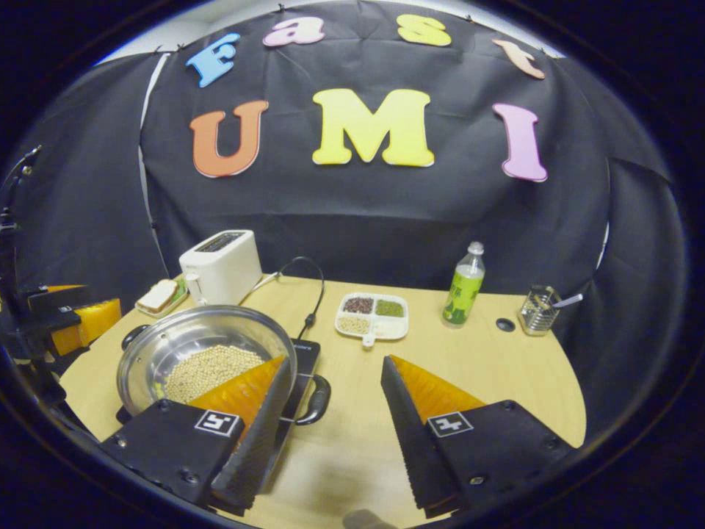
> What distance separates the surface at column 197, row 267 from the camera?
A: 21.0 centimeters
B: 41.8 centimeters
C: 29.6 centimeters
B
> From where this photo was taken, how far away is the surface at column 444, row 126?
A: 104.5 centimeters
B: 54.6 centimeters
B
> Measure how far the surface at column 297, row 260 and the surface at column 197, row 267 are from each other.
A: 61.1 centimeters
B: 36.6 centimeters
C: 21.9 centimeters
B
